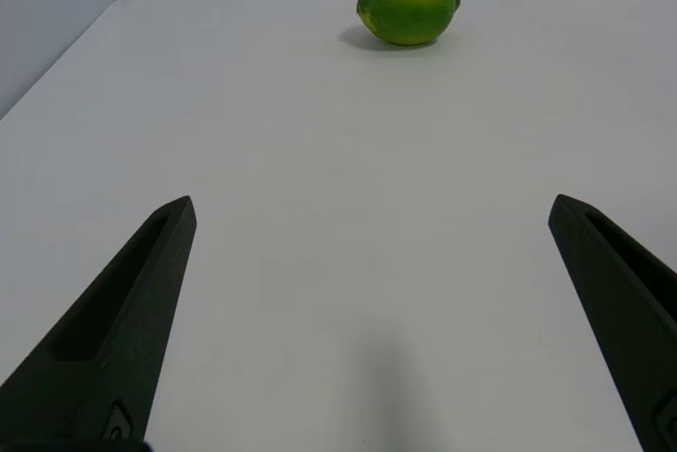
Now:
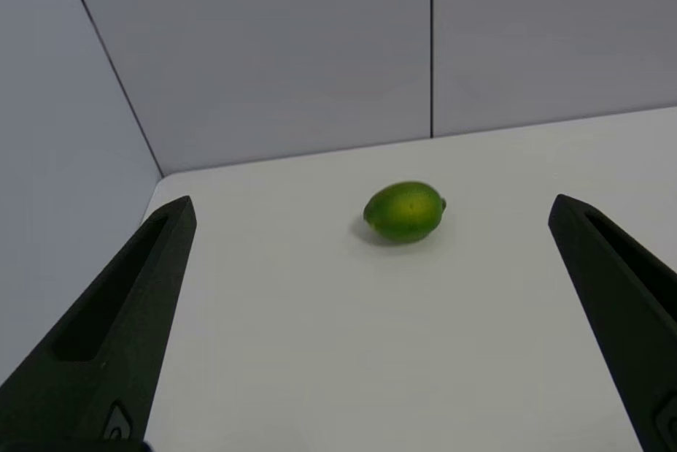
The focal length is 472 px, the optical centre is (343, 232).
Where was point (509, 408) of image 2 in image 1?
[531, 189]
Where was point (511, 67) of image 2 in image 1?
out of view
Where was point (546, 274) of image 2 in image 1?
[581, 79]
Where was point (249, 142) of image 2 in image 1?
out of view
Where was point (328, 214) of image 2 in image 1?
[314, 27]
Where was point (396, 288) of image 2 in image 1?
[390, 84]
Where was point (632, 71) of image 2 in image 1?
out of view
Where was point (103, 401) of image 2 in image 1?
on the gripper
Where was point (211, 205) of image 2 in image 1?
[175, 18]
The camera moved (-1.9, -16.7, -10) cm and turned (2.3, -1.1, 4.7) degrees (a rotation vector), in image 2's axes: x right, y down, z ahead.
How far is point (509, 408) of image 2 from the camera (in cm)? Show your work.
In image 1: (531, 189)
Lens distortion: small
With the camera's turn undone = (531, 189) rotated by (-2.3, 1.1, -4.7) degrees = (537, 192)
Disparity in y = 192 - 408 = -216 px
Pixels from centre = 192 - 232 = -40 px
Depth = (focal length * move down - pixels from centre * move ahead) / disparity = (472 * (-16.7) - (-40) * (-10)) / (-216) = (-7882.4 - 400) / (-216) = -8282.4 / (-216) = 38.3 cm
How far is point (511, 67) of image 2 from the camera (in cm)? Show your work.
In image 1: out of view, so can't triangulate
Estimated depth: about 62.7 cm
